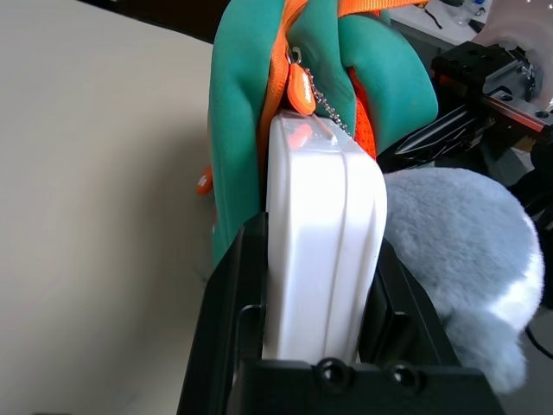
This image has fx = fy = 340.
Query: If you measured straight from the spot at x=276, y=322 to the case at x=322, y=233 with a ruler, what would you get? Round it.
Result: 3 cm
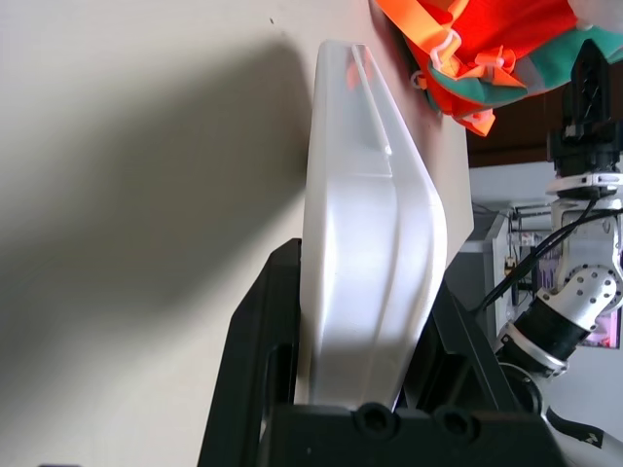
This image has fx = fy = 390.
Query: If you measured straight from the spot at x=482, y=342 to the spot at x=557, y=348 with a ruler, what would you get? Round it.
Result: 44 cm
